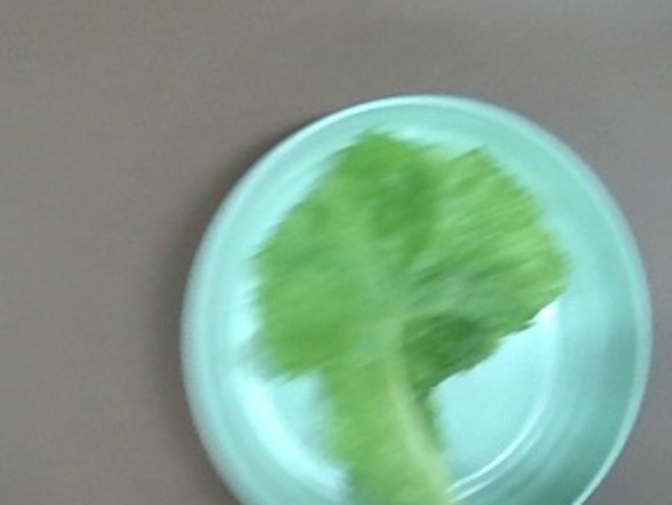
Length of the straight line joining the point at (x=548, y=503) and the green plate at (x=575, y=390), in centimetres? 5.3 cm
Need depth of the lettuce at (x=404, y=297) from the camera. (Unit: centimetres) 37.3 cm
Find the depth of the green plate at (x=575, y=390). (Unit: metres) 0.408 m
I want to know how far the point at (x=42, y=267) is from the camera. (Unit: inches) 14.2 in
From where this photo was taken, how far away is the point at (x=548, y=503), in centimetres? 38.7 cm
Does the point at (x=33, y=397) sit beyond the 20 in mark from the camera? No
